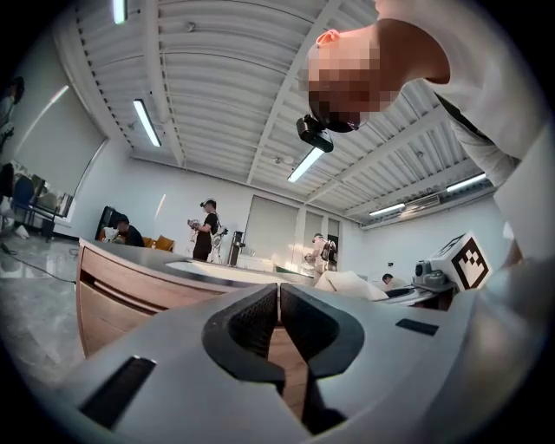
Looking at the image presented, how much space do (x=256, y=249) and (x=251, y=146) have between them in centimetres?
256.4

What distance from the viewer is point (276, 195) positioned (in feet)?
13.280

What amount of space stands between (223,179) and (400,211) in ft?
19.241

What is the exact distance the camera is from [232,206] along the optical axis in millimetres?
3473

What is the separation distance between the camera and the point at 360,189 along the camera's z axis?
3.284 m

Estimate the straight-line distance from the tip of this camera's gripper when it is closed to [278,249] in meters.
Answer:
3.779

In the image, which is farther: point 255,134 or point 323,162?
point 323,162

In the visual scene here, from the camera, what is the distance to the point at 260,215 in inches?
148.53

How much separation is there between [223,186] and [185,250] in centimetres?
193.8

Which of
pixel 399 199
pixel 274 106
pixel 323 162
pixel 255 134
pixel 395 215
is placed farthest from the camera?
pixel 395 215

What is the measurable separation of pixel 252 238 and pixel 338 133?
3.133 meters

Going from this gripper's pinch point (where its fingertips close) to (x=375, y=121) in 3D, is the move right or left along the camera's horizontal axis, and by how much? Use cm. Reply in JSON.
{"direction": "right", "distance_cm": 151.2}

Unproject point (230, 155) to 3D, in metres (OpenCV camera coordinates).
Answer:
(-1.117, -1.513, 2.764)

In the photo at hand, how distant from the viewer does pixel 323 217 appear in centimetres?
457.6

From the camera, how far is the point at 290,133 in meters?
2.079

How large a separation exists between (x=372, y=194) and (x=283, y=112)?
3368mm

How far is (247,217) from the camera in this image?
3580mm

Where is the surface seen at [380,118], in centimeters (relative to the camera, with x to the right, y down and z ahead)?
(156.9, -157.4, 138.9)

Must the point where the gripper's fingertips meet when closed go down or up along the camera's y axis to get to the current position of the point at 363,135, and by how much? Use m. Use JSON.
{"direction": "up", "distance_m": 1.517}

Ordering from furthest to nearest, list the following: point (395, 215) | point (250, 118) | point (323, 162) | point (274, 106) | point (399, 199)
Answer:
point (395, 215) > point (399, 199) > point (323, 162) > point (250, 118) > point (274, 106)

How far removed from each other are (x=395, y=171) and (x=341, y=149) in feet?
4.922

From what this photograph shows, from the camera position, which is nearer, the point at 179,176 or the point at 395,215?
the point at 179,176

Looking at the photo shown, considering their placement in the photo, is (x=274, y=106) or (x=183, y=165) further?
(x=183, y=165)

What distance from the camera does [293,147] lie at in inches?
93.56

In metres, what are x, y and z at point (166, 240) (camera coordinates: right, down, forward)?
(-2.680, 0.485, 2.544)

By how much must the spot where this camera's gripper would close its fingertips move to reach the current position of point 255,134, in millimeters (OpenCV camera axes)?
(-435, -1661, 2064)

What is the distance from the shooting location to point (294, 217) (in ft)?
13.792
